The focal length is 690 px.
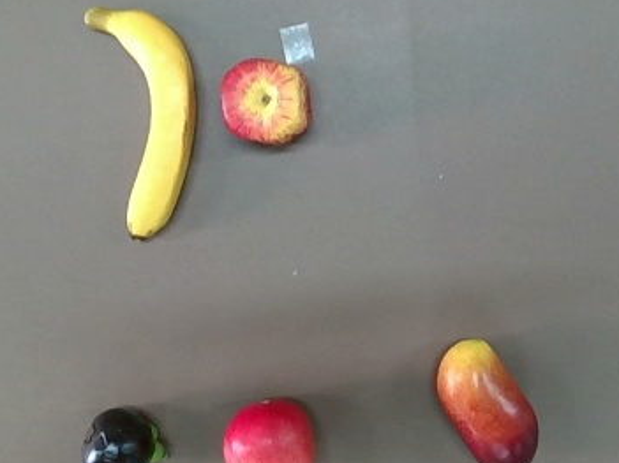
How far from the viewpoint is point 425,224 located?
0.575 metres

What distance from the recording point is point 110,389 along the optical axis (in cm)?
61.0

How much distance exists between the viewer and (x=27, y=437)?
0.621m

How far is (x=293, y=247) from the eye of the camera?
584mm

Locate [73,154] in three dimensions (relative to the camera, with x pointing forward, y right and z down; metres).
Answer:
(0.583, -0.201, -0.066)

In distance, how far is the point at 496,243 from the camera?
574mm

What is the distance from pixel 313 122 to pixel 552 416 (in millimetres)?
330

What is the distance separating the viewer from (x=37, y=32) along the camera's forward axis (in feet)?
1.872

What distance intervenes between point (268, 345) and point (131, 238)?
0.151 m

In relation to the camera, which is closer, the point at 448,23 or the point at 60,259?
the point at 448,23

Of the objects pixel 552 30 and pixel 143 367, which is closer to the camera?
pixel 552 30

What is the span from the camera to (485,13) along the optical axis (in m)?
0.550

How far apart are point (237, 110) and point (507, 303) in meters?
0.278

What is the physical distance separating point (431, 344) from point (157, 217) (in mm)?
256

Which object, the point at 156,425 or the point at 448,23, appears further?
the point at 156,425

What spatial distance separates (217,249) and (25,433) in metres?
0.252

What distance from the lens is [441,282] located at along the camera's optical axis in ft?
1.906

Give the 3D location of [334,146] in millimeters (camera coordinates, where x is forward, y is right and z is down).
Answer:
(571, 21, -70)

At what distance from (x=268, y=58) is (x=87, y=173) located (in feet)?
0.598

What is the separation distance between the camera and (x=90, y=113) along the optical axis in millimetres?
577

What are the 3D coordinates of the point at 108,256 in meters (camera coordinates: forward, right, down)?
(0.593, -0.174, 0.022)
